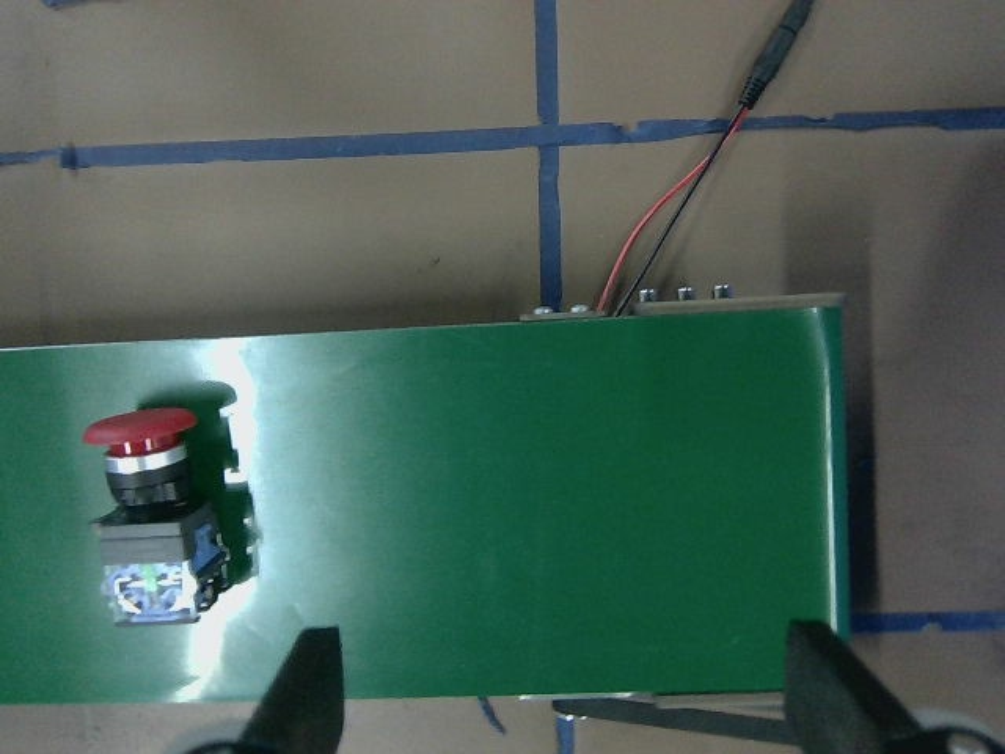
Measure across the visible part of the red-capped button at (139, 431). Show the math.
Actual size ~ 1.7 cm
Endpoints: (137, 412), (143, 454)
Apparent size = sqrt((143 - 137)**2 + (454 - 412)**2) = 42 px
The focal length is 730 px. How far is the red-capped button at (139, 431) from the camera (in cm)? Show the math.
Depth = focal length * actual size / apparent size = 730 * 1.7 / 42 = 29.5 cm
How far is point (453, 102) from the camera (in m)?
0.346
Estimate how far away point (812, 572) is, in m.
0.284
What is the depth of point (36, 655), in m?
0.304
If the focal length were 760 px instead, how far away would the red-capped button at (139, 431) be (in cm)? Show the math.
Depth = focal length * actual size / apparent size = 760 * 1.7 / 42 = 30.8 cm
